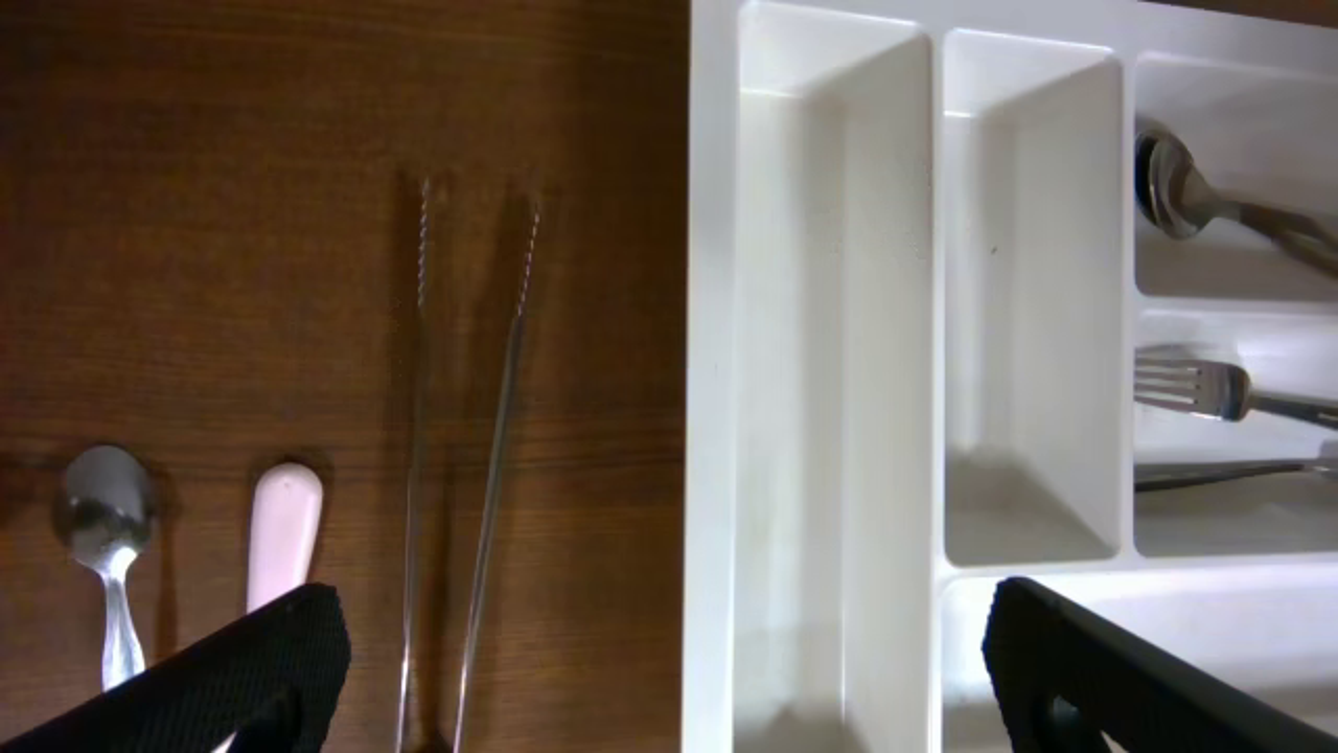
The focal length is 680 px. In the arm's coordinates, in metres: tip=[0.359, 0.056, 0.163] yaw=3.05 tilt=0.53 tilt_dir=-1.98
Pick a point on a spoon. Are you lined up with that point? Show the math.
Spoon: pixel (105, 515)
Going straight down, the gripper lands at: (587, 484)
Gap right in the image: about -0.164 m
Gap up in the image: about -0.009 m
Image right, in the arm's axes = (cos(yaw), sin(yaw)) = (cos(3.05), sin(3.05)) = (-0.996, 0.091)
Image up, in the arm's axes = (-sin(yaw), cos(yaw)) = (-0.091, -0.996)
Move = gap right * image right + gap up * image up = -0.164 * (-0.996, 0.091) + (-0.009) * (-0.091, -0.996) = (0.164, -0.006) m
Goal = tip + move = (0.359, 0.056) + (0.164, -0.006) = (0.523, 0.050) m
Distance to move = sqrt(0.164^2 + (-0.006)^2) = 0.164 m
Lined up (within 0.02 m)? 0.164 >= 0.02, so no
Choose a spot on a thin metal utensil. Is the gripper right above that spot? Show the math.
Thin metal utensil: pixel (517, 321)
Going straight down, the gripper lands at: (587, 484)
Gap right in the image: about -0.028 m
Gap up in the image: about 0.063 m
Image right, in the arm's axes = (cos(yaw), sin(yaw)) = (cos(3.05), sin(3.05)) = (-0.996, 0.091)
Image up, in the arm's axes = (-sin(yaw), cos(yaw)) = (-0.091, -0.996)
Move = gap right * image right + gap up * image up = -0.028 * (-0.996, 0.091) + 0.063 * (-0.091, -0.996) = (0.022, -0.065) m
Goal = tip + move = (0.359, 0.056) + (0.022, -0.065) = (0.381, -0.009) m
Distance to move = sqrt(0.022^2 + (-0.065)^2) = 0.069 m
Lined up (within 0.02 m)? 0.069 >= 0.02, so no
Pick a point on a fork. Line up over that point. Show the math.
Fork: pixel (1186, 385)
Going straight down, the gripper lands at: (587, 484)
Gap right in the image: about 0.267 m
Gap up in the image: about 0.041 m
Image right, in the arm's axes = (cos(yaw), sin(yaw)) = (cos(3.05), sin(3.05)) = (-0.996, 0.091)
Image up, in the arm's axes = (-sin(yaw), cos(yaw)) = (-0.091, -0.996)
Move = gap right * image right + gap up * image up = 0.267 * (-0.996, 0.091) + 0.041 * (-0.091, -0.996) = (-0.270, -0.017) m
Goal = tip + move = (0.359, 0.056) + (-0.270, -0.017) = (0.089, 0.039) m
Distance to move = sqrt((-0.270)^2 + (-0.017)^2) = 0.271 m
Lined up already (within 0.02 m)? 0.271 >= 0.02, so no
